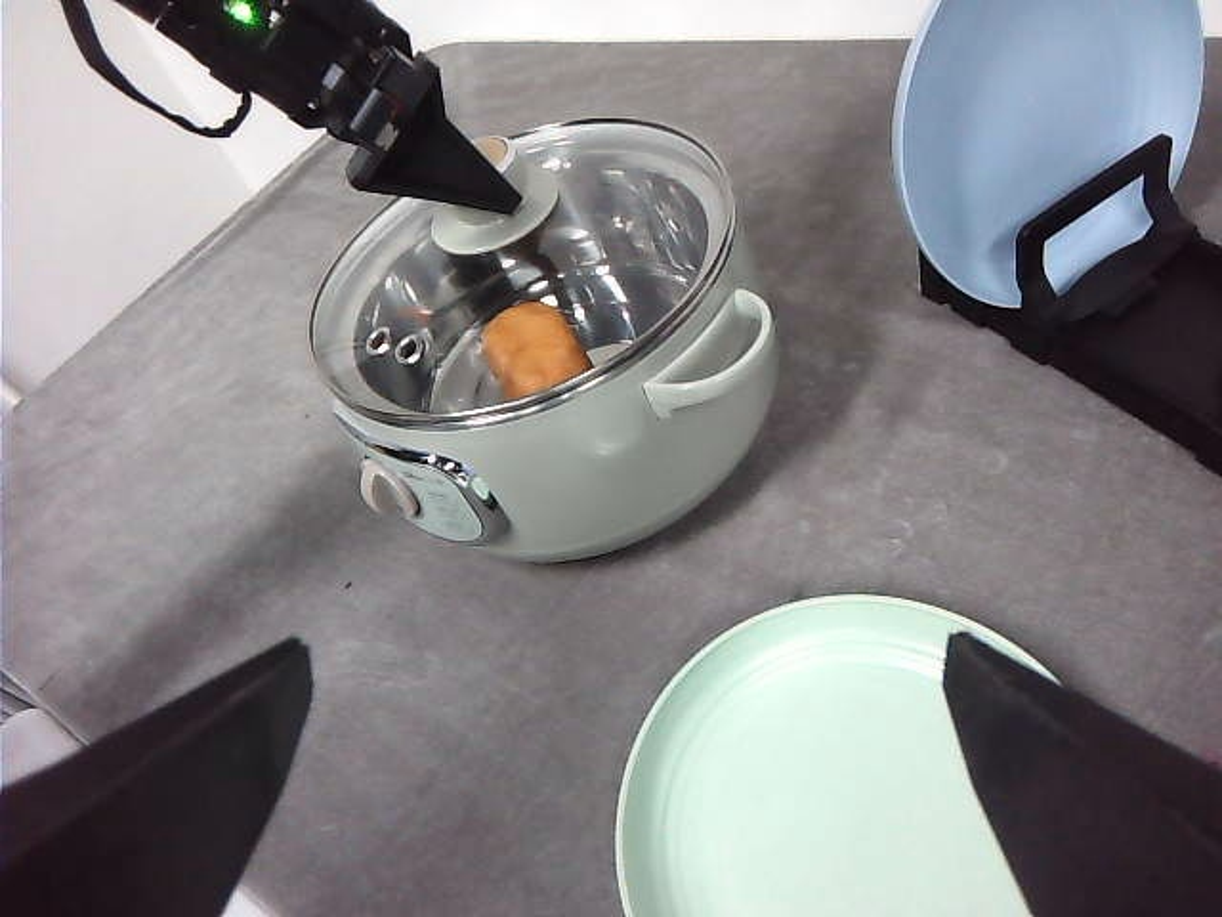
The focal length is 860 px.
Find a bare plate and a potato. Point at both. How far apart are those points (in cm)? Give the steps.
Bare plate: pixel (841, 784), depth ~ 37.2 cm
Potato: pixel (537, 346), depth ~ 47.3 cm
Offset across the image ~ 24.5 cm
Depth offset = 47.3 - 37.2 = 10.1 cm
Straight-line distance = sqrt(offset across the image**2 + depth offset**2) = sqrt(24.5**2 + 10.1**2) = 26.5 cm
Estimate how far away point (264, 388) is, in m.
0.699
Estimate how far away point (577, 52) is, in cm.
92.3
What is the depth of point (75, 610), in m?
0.596
